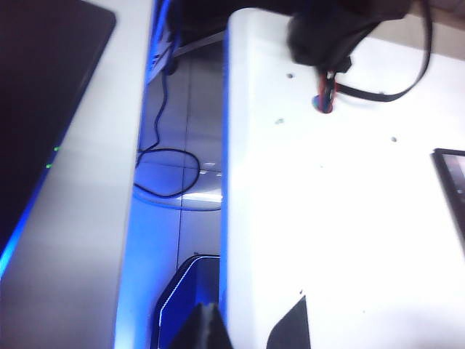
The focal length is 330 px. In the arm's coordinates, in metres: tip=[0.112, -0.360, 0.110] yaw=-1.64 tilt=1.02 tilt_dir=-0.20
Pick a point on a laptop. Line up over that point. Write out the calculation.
Laptop: at (54, 40)
Going straight down, the gripper lands at: (181, 329)
Gap right in the image ≈ -0.077 m
Gap up in the image ≈ 0.120 m
Image right, in the arm's axes = (cos(yaw), sin(yaw)) = (cos(-1.64), sin(-1.64)) = (-0.069, -0.998)
Image up, in the arm's axes = (-sin(yaw), cos(yaw)) = (0.998, -0.069)
Move = gap right · image right + gap up · image up = -0.077 · (-0.069, -0.998) + 0.120 · (0.998, -0.069) = (0.125, 0.069) m
Target = tip + move = (0.112, -0.360) + (0.125, 0.069) = (0.237, -0.291) m
Length of the move = √(0.125² + 0.069²) = 0.143 m
Lined up before moving (within 0.02 m)? 0.143 ≥ 0.02, so no
